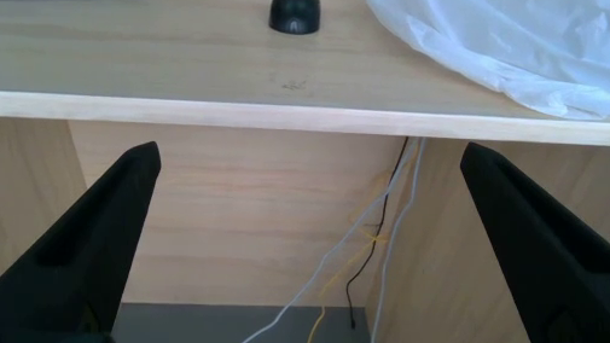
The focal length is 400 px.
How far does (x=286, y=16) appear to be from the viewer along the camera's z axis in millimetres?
381

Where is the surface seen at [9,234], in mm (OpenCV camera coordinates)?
(-479, 103, 606)

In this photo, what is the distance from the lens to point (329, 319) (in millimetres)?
1132

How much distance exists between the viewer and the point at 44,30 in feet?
1.091

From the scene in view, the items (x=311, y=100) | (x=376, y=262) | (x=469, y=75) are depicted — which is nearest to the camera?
(x=311, y=100)

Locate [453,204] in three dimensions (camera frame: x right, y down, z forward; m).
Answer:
(0.257, 0.059, 0.701)

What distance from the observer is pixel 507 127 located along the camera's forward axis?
27.0cm

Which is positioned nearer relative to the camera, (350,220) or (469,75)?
(469,75)

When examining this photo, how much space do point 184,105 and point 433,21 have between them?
20.5cm

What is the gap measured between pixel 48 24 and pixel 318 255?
0.830 m

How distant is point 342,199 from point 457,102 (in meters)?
0.661

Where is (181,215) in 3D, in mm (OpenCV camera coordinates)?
(-298, 107, 931)

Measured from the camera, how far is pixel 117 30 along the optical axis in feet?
1.146

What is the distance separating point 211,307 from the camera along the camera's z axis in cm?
113.1

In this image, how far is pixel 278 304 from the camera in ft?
3.836

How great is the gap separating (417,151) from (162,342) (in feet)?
2.735

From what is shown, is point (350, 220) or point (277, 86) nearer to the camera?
point (277, 86)

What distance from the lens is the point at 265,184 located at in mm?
890

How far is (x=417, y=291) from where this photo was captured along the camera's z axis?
834mm

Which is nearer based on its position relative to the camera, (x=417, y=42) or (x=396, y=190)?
(x=417, y=42)

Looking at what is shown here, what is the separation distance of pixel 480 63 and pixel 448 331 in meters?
0.567

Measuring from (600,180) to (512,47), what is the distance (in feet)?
0.765

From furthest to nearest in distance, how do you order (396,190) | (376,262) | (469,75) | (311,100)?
(376,262) → (396,190) → (469,75) → (311,100)
